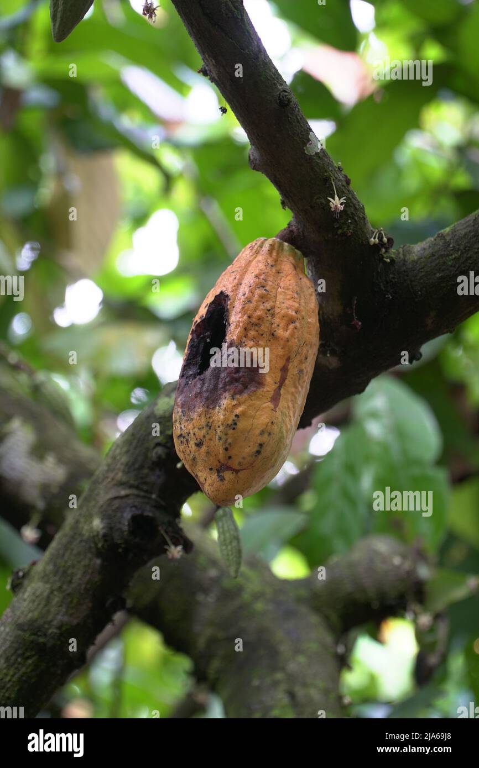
What is the depth value of the diseased cacao pod at pixel 244,394, in mm? Answer: 677
What is the depth value of point 146,584, in mm? Answer: 968
What is the depth value of point 317,238, in mm? Answer: 722
What is the depth value of point 294,357, in mm? Answer: 691
What is the depth value of point 216,29, in mm? Answer: 669
How far do you reckon the diseased cacao pod at pixel 244,394 is from point 294,357, in mm? Answer: 40
